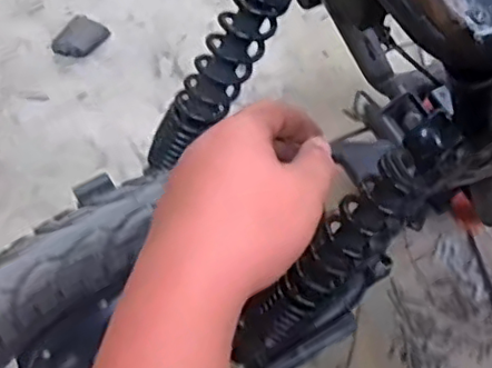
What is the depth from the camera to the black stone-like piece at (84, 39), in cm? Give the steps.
Edge pixels: (95, 20), (64, 56)
Physical size parallel to the image plane ≈ 7.3 cm
Size in the image = sqrt((95 - 64)^2 + (56 - 20)^2) = 48 px
Focal length ≈ 670 px
Distance from the camera = focal length * physical size / size in the image = 670 * 7.3 / 48 = 101.9 cm
